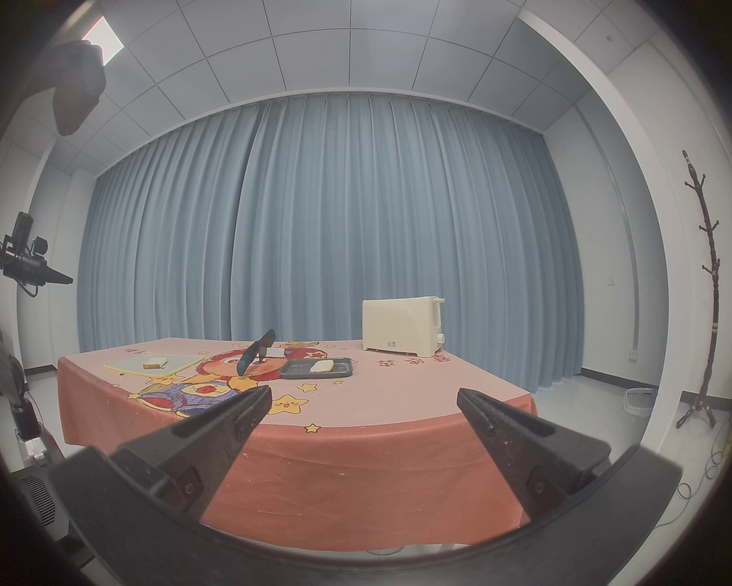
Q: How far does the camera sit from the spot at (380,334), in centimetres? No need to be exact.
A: About 58 cm.
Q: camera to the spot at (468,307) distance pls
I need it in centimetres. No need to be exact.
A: 135 cm.
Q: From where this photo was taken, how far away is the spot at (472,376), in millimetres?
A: 345 mm, roughly.
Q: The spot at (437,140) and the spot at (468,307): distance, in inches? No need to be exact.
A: Somewhere around 56 in.
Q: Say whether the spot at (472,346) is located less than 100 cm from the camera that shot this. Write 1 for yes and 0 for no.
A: 0
